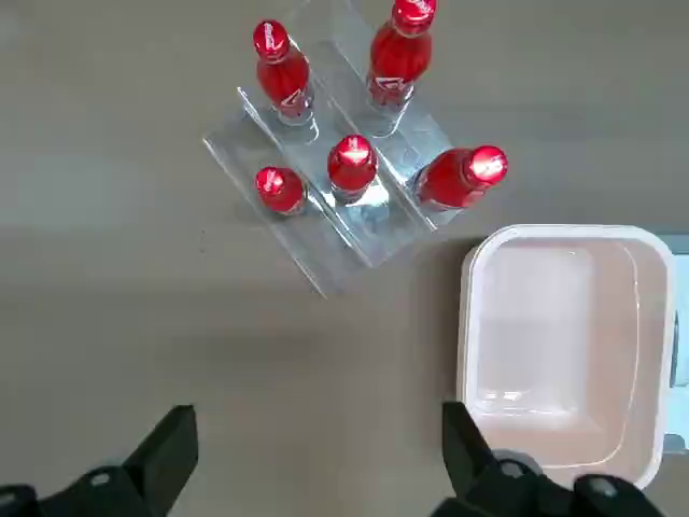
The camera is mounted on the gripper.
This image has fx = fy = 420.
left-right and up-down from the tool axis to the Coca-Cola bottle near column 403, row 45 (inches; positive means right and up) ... 2.1, 7.9
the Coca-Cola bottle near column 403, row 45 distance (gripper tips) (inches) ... 11.1
